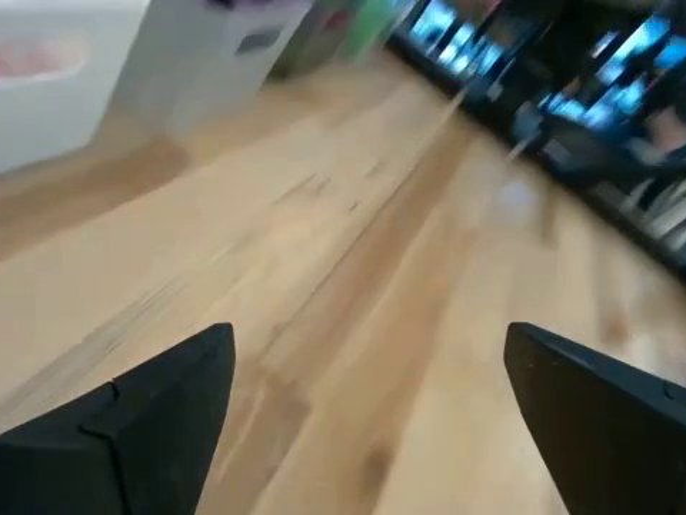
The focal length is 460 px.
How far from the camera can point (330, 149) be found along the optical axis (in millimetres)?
371

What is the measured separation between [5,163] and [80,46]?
2.40 inches

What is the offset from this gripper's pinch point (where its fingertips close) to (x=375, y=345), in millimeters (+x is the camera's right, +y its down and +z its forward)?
(9, 27, 141)

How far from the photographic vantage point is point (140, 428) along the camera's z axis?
0.206ft

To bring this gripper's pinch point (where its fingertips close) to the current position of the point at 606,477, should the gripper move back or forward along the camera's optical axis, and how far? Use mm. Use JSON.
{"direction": "back", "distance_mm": 35}

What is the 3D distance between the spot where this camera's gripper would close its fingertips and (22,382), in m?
0.124

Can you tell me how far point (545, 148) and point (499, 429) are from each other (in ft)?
1.634

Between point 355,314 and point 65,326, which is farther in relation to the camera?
point 355,314

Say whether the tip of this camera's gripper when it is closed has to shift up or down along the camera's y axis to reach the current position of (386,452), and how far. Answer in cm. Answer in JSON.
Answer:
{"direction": "down", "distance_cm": 6.8}

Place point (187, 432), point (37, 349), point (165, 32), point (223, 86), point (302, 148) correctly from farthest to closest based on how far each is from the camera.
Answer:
point (302, 148)
point (223, 86)
point (165, 32)
point (37, 349)
point (187, 432)

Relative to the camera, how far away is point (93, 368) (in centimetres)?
16.5

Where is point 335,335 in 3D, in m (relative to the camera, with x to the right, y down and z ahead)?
(-0.004, 0.040, 0.239)

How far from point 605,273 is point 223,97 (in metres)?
0.445

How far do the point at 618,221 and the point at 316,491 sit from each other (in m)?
0.635

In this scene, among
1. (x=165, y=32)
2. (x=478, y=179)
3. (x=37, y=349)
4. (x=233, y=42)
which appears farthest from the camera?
(x=478, y=179)

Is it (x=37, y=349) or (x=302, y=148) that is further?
(x=302, y=148)

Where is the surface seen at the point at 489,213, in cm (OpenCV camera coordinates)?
(14.3, -4.3, 45.5)

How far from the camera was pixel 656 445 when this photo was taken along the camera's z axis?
0.065 meters

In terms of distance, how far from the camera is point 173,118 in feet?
0.932

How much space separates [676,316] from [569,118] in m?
0.284

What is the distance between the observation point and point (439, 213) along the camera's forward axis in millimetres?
398

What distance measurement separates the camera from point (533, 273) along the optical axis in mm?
418

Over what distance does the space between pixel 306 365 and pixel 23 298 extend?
118 millimetres

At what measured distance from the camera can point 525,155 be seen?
2.137 ft

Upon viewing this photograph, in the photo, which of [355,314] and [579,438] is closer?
[579,438]

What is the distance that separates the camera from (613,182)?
629 mm

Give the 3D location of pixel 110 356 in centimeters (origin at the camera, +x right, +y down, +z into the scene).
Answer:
(-8.7, 3.7, 17.1)
